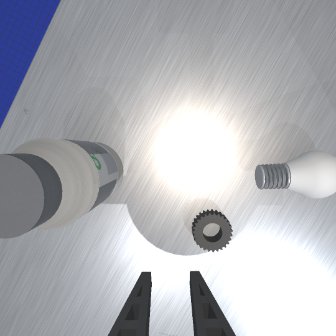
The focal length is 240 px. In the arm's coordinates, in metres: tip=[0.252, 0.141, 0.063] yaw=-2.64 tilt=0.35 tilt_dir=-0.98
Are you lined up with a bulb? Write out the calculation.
Bulb: pixel (304, 175)
Going straight down, the gripper lands at: (172, 233)
Gap right in the image ≈ 0.081 m
Gap up in the image ≈ 0.047 m
Image right, in the arm's axes = (cos(yaw), sin(yaw)) = (cos(-2.64), sin(-2.64)) = (-0.877, -0.481)
Image up, in the arm's axes = (-sin(yaw), cos(yaw)) = (0.481, -0.877)
Move = gap right × image right + gap up × image up = 0.081 × (-0.877, -0.481) + 0.047 × (0.481, -0.877) = (-0.048, -0.080) m
New position = tip + move = (0.252, 0.141) + (-0.048, -0.080) = (0.204, 0.061) m
Distance to move = √((-0.048)² + (-0.080)²) = 0.093 m
Lined up (within 0.02 m)? 0.093 ≥ 0.02, so no
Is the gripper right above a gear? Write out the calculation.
Gear: pixel (216, 239)
Going straight down, the gripper lands at: (172, 233)
Gap right in the image ≈ 0.031 m
Gap up in the image ≈ -0.001 m
Image right, in the arm's axes = (cos(yaw), sin(yaw)) = (cos(-2.64), sin(-2.64)) = (-0.877, -0.481)
Image up, in the arm's axes = (-sin(yaw), cos(yaw)) = (0.481, -0.877)
Move = gap right × image right + gap up × image up = 0.031 × (-0.877, -0.481) + (-0.001) × (0.481, -0.877) = (-0.028, -0.014) m
New position = tip + move = (0.252, 0.141) + (-0.028, -0.014) = (0.224, 0.127) m
Distance to move = √((-0.028)² + (-0.014)²) = 0.031 m
Lined up (within 0.02 m)? 0.031 ≥ 0.02, so no
